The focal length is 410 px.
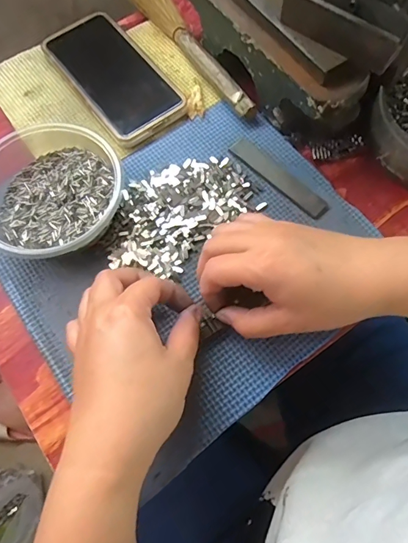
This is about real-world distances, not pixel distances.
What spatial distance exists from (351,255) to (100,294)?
0.530ft

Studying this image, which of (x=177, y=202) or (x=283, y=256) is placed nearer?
(x=283, y=256)

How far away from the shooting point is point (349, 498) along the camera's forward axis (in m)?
0.276

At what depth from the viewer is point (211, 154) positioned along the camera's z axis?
36.8 cm

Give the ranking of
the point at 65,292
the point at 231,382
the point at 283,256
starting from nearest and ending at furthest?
1. the point at 283,256
2. the point at 231,382
3. the point at 65,292

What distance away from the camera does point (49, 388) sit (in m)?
0.306

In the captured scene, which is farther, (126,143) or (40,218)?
(126,143)

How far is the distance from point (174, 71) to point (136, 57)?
39 mm

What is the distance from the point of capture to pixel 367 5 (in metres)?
0.290

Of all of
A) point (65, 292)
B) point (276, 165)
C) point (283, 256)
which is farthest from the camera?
point (276, 165)

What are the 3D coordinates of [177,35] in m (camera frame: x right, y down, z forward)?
(-0.027, -0.238, 0.411)

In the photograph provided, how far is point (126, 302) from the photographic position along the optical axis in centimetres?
23.9

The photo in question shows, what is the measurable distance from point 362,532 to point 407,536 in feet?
0.124

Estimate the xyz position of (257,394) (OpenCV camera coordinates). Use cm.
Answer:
(3.9, 8.9, 29.6)

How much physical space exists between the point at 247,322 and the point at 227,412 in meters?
0.068

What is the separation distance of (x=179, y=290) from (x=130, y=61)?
25.4cm

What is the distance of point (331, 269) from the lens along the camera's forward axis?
247mm

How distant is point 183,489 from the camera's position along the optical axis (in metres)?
0.418

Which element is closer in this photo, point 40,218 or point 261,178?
point 40,218

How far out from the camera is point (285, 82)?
32.8cm

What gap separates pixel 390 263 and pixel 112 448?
7.51 inches

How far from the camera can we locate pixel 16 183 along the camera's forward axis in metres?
0.339

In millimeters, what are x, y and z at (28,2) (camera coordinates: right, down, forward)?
(-228, -350, 531)
